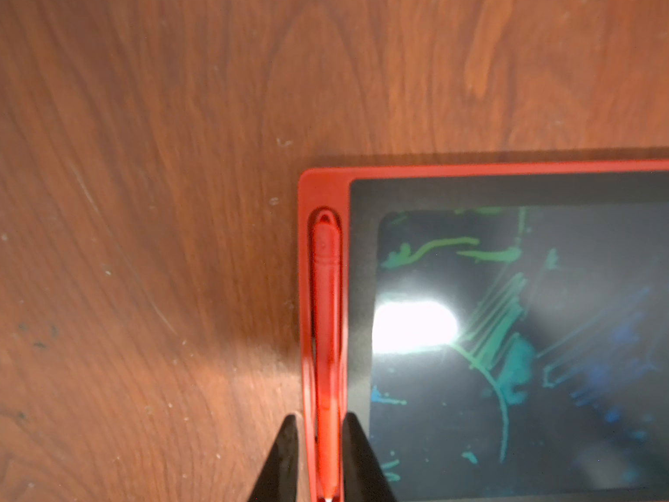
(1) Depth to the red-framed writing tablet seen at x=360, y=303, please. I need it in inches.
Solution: 3.9 in
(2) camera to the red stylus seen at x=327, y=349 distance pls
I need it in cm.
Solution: 9.6 cm
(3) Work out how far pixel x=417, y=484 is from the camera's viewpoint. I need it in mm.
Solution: 126 mm
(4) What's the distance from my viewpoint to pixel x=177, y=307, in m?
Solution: 0.098 m
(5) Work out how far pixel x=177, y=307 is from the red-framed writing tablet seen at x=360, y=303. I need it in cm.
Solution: 6.3 cm
